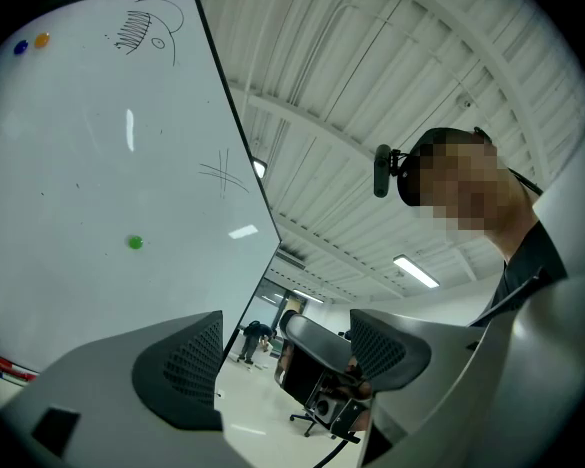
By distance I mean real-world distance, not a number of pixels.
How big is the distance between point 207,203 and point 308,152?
1605mm

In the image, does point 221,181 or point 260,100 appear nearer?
point 221,181

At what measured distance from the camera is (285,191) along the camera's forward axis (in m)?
2.31

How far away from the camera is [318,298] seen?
407.9cm

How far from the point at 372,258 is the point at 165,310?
303.4 cm

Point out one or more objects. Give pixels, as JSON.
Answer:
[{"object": "green magnet", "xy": [135, 244]}]

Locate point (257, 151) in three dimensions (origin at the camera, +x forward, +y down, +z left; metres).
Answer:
(1.913, -1.142, 0.480)

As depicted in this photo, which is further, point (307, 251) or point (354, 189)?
point (307, 251)

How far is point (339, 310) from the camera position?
159.35 inches

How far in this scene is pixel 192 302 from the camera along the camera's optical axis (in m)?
0.41

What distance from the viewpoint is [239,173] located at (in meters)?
0.52

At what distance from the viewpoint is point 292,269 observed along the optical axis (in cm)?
382.0

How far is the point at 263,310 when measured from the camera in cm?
367.5

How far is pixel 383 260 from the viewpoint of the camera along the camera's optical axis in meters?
2.60

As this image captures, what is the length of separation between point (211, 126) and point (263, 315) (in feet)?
13.55

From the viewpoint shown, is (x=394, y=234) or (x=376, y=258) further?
(x=376, y=258)

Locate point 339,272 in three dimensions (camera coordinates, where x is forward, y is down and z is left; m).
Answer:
(3.320, 0.884, -1.082)

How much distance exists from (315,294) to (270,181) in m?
3.26
